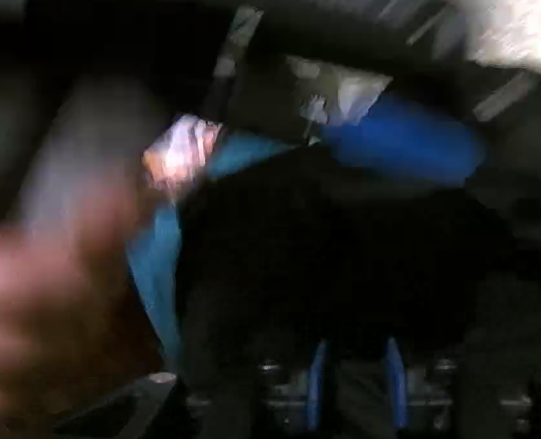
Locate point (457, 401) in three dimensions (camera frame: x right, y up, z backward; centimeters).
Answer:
(3.2, -3.2, -7.6)

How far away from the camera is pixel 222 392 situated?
8.5 centimetres

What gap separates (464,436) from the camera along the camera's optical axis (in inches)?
2.50

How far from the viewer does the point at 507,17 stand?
35.1 centimetres

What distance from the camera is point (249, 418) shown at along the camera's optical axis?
75 mm

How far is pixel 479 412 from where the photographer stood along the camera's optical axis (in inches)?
2.79

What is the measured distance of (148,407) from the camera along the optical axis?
7.7cm

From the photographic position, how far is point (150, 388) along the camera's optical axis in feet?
0.279

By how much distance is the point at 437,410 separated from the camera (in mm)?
83

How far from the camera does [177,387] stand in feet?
0.282

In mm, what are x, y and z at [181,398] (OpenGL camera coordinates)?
(-17, -33, -85)
